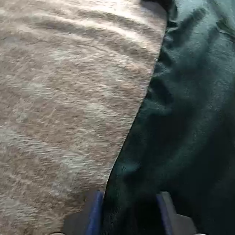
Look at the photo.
### Which is at a greater distance from the camera, the beige checked blanket at (1, 116) or pixel (32, 41)?
Comparing how far the beige checked blanket at (1, 116) and pixel (32, 41) are from the camera, the farther is pixel (32, 41).

### At what distance from the camera does pixel (197, 46) appear in cm?
From the lens, pixel (197, 46) is about 22.6 centimetres away.

### Distance of the dark green T-shirt at (194, 137) relative to the beige checked blanket at (1, 116) in cm?
Taking depth into account, the beige checked blanket at (1, 116) and the dark green T-shirt at (194, 137) are 14.4 centimetres apart.

### Any idea how far pixel (155, 183) is from pixel (94, 147) in cm?
The Euclidean distance from pixel (155, 183) to pixel (94, 147) measures 4.7 centimetres.

### Using depth, how far is pixel (32, 41) from pixel (197, 46) in cm?
As the crow flies, pixel (32, 41) to pixel (197, 46) is 17.0 centimetres.

### I'm trying to figure out if the dark green T-shirt at (194, 137) or pixel (146, 205) is closer to the camera. Which?
Measured from the camera, the closer of the dark green T-shirt at (194, 137) and pixel (146, 205) is pixel (146, 205).

### Check: pixel (12, 163) nearer than 7 centimetres to camera?
no

### Distance of pixel (9, 132) from the lens in cm?
Measured from the camera, pixel (9, 132) is 14.2 centimetres away.

